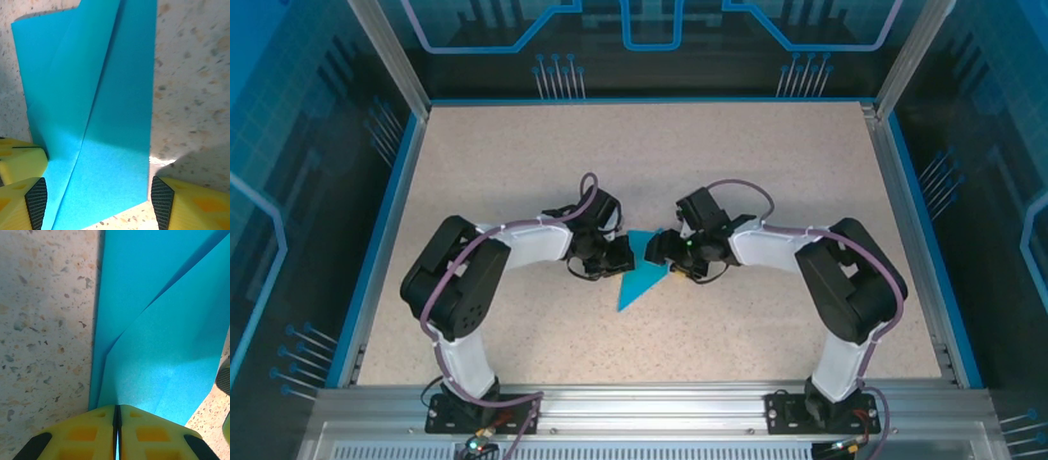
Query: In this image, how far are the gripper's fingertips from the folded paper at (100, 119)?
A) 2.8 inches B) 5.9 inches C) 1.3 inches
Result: C
